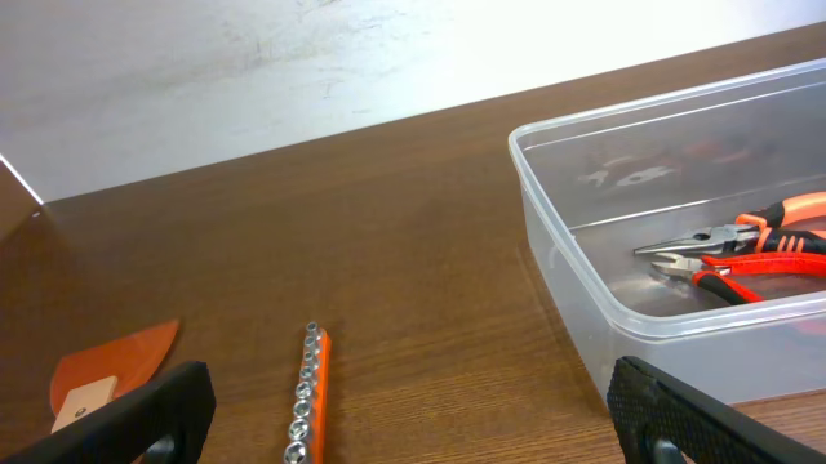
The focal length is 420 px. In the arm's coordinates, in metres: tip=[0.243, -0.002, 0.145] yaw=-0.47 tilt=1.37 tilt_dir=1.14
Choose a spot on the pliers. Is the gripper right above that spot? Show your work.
Pliers: at (755, 232)
Spot straight below the gripper: below the image
Error right in the image ≈ 0.216 m
Error up in the image ≈ 0.176 m
Image right, in the arm's axes = (cos(yaw), sin(yaw)) = (cos(-0.47), sin(-0.47)) = (0.892, -0.453)
Image up, in the arm's axes = (-sin(yaw), cos(yaw)) = (0.453, 0.892)
Move = error right × image right + error up × image up = 0.216 × (0.892, -0.453) + 0.176 × (0.453, 0.892) = (0.272, 0.059) m
New position = tip + move = (0.243, -0.002) + (0.272, 0.059) = (0.515, 0.057) m
Distance to move = √(0.272² + 0.059²) = 0.278 m
Lined up (within 0.02 m)? 0.278 ≥ 0.02, so no
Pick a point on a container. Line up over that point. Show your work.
Container: at (643, 169)
Spot straight below the gripper: below the image
Error right in the image ≈ 0.158 m
Error up in the image ≈ 0.230 m
Image right, in the arm's axes = (cos(yaw), sin(yaw)) = (cos(-0.47), sin(-0.47)) = (0.892, -0.453)
Image up, in the arm's axes = (-sin(yaw), cos(yaw)) = (0.453, 0.892)
Move = error right × image right + error up × image up = 0.158 × (0.892, -0.453) + 0.230 × (0.453, 0.892) = (0.245, 0.134) m
New position = tip + move = (0.243, -0.002) + (0.245, 0.134) = (0.488, 0.132) m
Distance to move = √(0.245² + 0.134²) = 0.279 m
Lined up already (within 0.02 m)? 0.279 ≥ 0.02, so no
